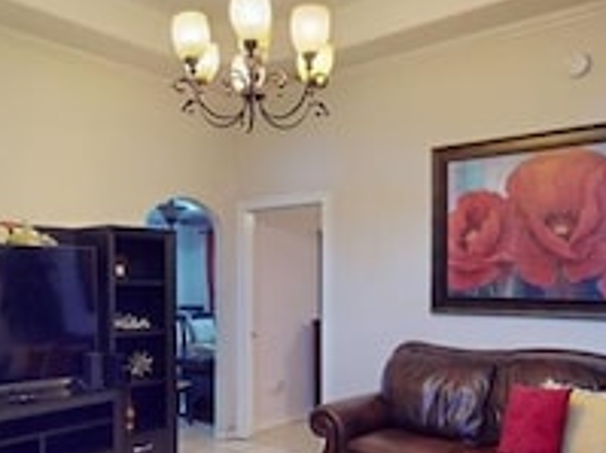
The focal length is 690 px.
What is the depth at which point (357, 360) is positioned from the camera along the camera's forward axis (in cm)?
501

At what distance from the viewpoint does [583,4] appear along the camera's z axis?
4221 mm

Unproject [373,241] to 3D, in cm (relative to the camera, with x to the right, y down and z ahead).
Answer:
(45, 14, 499)

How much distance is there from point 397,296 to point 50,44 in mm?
2824

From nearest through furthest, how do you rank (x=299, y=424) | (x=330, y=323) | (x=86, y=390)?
1. (x=86, y=390)
2. (x=330, y=323)
3. (x=299, y=424)

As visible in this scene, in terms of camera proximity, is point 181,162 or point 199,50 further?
point 181,162

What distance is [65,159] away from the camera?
443cm

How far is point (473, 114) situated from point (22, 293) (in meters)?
2.97

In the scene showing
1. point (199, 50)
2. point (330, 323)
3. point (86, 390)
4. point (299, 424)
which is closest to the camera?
point (199, 50)

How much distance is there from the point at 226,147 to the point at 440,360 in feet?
8.13

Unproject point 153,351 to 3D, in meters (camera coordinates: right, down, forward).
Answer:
(-1.04, 0.86, 4.54)

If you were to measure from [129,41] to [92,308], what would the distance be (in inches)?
68.2

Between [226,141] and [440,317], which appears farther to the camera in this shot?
[226,141]

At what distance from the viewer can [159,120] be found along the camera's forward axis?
509 cm

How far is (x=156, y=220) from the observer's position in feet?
20.0

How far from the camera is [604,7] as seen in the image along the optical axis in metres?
4.19

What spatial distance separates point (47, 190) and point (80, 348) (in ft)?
3.44

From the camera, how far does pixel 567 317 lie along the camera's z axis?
13.6 ft

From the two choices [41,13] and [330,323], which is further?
[330,323]

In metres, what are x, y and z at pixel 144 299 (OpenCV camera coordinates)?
(-1.12, 0.52, 4.64)

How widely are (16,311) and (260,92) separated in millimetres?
1882

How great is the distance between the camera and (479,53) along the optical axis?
4619 millimetres

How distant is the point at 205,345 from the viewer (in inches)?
250
